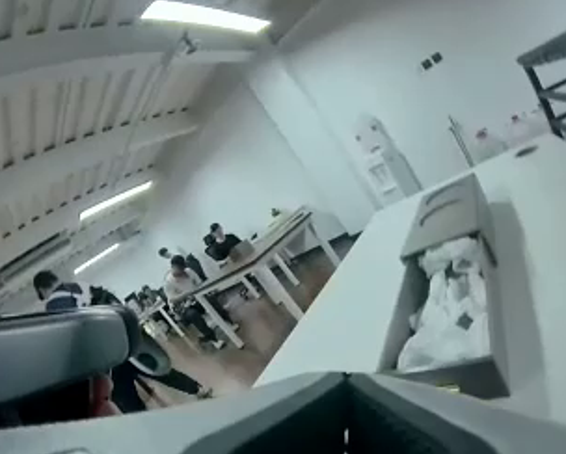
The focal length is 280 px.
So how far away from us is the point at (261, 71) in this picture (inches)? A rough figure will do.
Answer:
Depth: 116 in.
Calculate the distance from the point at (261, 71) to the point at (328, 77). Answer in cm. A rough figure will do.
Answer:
76 cm or so.
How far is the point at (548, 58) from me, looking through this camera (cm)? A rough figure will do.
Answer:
It's 63 cm away.
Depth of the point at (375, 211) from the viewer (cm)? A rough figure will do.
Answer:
The camera is 301 cm from the point at (375, 211).
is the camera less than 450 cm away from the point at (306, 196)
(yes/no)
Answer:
Yes
